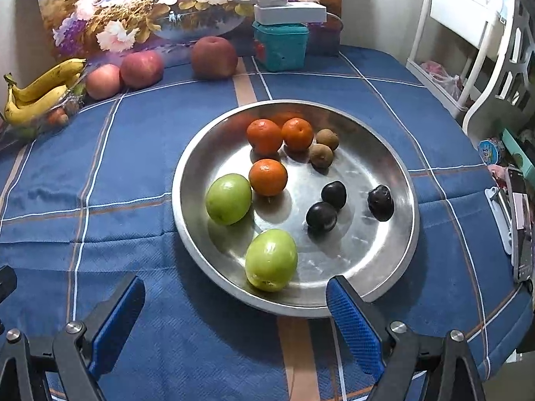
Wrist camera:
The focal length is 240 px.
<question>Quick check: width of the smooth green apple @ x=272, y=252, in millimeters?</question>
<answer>A grasp on the smooth green apple @ x=272, y=252 requires a jaw opening of about 38 millimeters.</answer>
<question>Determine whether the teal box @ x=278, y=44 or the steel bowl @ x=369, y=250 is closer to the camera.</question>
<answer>Measured from the camera, the closer of the teal box @ x=278, y=44 and the steel bowl @ x=369, y=250 is the steel bowl.</answer>
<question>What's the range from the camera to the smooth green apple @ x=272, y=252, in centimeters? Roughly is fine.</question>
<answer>Seen from the camera, the smooth green apple @ x=272, y=252 lies at a depth of 17 centimeters.</answer>
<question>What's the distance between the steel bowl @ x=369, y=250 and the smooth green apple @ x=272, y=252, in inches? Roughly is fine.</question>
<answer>As the crow flies, the steel bowl @ x=369, y=250 to the smooth green apple @ x=272, y=252 is 4 inches.</answer>
